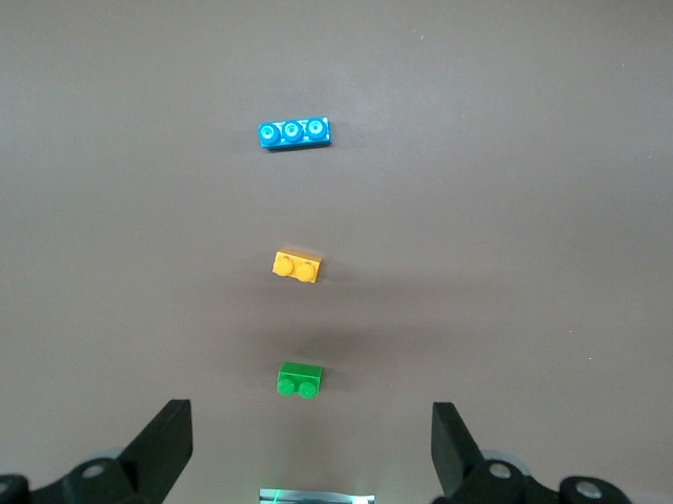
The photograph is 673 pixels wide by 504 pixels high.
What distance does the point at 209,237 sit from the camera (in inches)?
24.08

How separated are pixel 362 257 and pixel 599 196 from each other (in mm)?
352

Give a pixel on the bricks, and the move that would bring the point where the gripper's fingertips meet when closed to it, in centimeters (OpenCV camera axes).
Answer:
(301, 378), offset (-4.7, 11.9, 44.1)

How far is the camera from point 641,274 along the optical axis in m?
0.60

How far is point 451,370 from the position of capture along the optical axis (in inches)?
24.99

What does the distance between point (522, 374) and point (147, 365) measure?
59.5 cm

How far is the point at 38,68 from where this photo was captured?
57.6cm

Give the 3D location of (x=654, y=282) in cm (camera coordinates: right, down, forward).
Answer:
(46.6, 3.9, 59.8)

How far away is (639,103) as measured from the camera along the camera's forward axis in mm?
554

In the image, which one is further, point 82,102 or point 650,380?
point 650,380

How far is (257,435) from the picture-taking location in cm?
66.9

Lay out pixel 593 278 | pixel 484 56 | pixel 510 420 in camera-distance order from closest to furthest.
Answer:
pixel 484 56 < pixel 593 278 < pixel 510 420

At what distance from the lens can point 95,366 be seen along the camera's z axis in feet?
2.16

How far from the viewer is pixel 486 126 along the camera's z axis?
568 millimetres

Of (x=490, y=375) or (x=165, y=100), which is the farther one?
(x=490, y=375)

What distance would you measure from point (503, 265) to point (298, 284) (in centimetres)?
30.7

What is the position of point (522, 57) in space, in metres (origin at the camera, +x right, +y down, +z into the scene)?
(0.248, -0.272, 0.550)

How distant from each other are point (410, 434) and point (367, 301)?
9.22 inches
